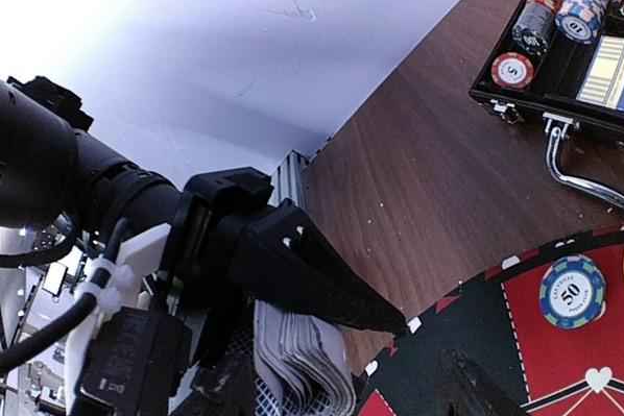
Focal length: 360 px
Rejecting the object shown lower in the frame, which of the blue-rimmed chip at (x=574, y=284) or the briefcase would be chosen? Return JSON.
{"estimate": "the briefcase"}
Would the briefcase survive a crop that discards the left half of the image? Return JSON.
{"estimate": "yes"}
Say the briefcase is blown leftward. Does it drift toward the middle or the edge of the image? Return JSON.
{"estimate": "the middle"}
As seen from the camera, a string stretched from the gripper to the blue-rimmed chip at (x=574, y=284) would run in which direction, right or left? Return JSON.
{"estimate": "right"}
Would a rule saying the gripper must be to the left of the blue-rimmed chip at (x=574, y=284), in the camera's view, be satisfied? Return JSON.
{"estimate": "yes"}
